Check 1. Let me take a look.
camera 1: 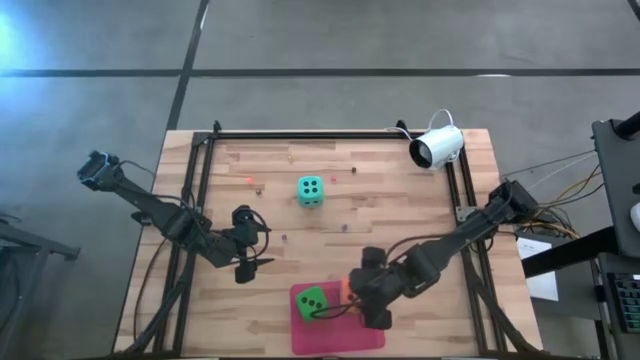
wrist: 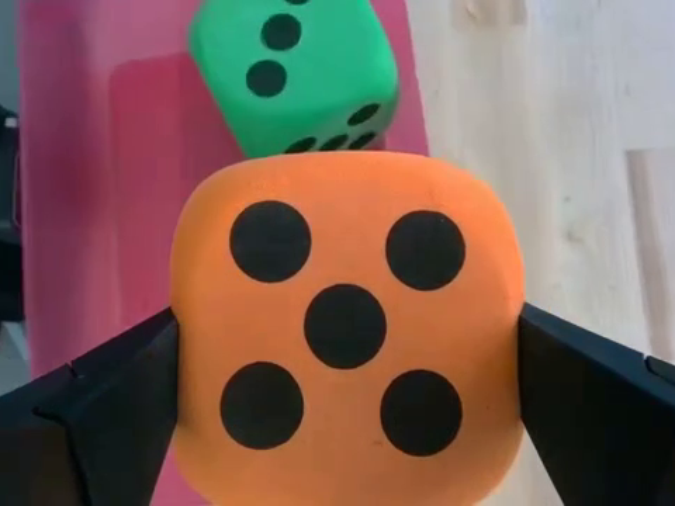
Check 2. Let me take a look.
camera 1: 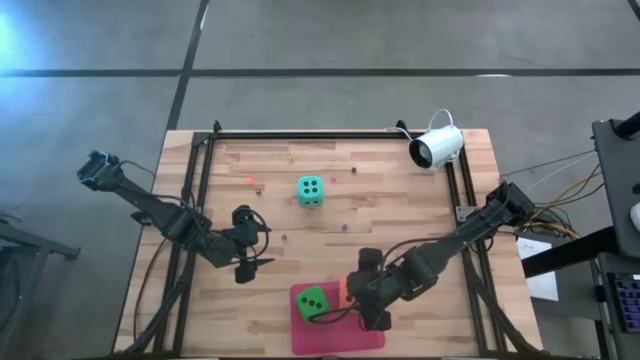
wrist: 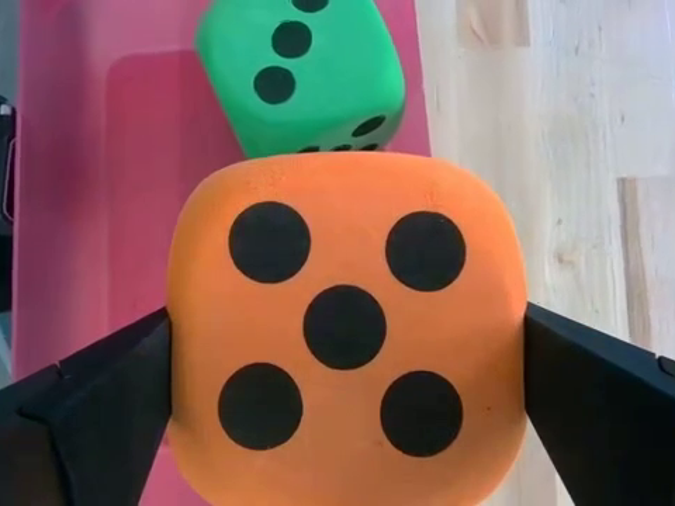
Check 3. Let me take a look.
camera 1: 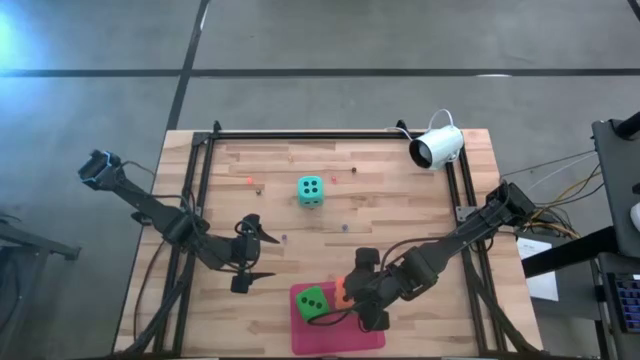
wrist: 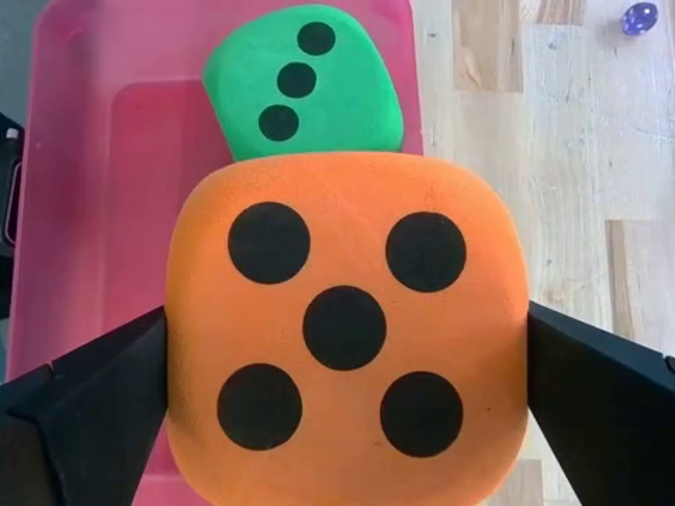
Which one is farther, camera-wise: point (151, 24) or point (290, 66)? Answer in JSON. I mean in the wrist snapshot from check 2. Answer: {"answer": "point (151, 24)"}
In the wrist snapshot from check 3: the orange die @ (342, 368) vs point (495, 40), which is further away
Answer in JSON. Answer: {"answer": "point (495, 40)"}
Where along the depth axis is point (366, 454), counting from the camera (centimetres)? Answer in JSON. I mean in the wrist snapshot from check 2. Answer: {"answer_cm": 9.4}
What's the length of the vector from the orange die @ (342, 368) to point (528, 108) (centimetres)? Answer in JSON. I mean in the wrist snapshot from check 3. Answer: {"answer_cm": 25.1}
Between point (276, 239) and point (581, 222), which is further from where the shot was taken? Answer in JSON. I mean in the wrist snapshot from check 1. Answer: {"answer": "point (581, 222)"}
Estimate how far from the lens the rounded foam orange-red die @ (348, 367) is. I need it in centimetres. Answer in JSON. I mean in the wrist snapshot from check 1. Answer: {"answer_cm": 9.3}
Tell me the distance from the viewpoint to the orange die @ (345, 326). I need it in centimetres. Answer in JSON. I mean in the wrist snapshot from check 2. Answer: {"answer_cm": 9.6}
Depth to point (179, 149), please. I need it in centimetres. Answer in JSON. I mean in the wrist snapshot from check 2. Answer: {"answer_cm": 26.6}
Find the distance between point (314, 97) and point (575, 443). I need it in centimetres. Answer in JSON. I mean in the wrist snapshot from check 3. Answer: {"answer_cm": 15.9}
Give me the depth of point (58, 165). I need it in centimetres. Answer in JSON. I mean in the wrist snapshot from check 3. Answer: {"answer_cm": 22.6}
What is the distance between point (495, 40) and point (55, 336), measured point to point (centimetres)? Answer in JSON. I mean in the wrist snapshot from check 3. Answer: {"answer_cm": 30.8}
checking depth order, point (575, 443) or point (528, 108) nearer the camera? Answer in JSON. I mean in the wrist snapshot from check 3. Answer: {"answer": "point (575, 443)"}
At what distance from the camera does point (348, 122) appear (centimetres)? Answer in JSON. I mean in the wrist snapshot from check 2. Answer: {"answer_cm": 19.3}
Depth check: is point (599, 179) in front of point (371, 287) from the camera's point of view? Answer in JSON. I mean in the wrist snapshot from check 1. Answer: {"answer": false}
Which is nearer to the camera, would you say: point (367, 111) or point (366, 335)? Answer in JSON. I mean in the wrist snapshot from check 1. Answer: {"answer": "point (366, 335)"}
